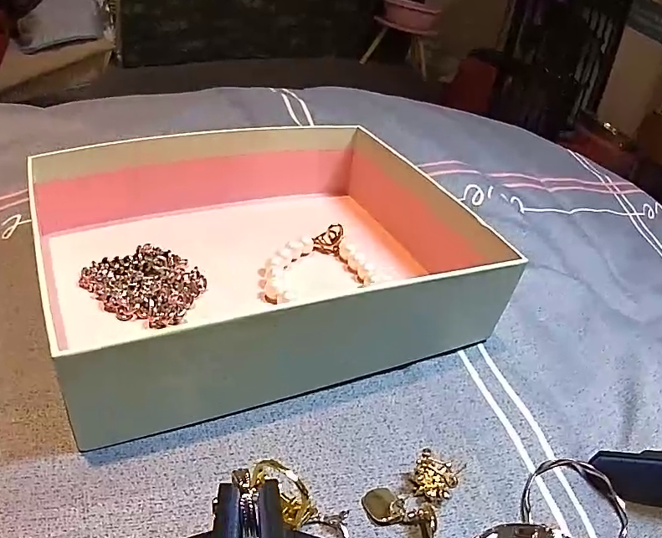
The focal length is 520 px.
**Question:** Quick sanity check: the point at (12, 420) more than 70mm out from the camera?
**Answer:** yes

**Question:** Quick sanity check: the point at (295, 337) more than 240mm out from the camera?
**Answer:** no

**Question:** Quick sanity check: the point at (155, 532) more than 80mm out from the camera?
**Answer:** yes

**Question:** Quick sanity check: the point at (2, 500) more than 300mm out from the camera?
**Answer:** no

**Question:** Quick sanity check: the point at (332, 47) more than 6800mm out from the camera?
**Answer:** no

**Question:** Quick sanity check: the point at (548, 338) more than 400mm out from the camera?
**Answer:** no

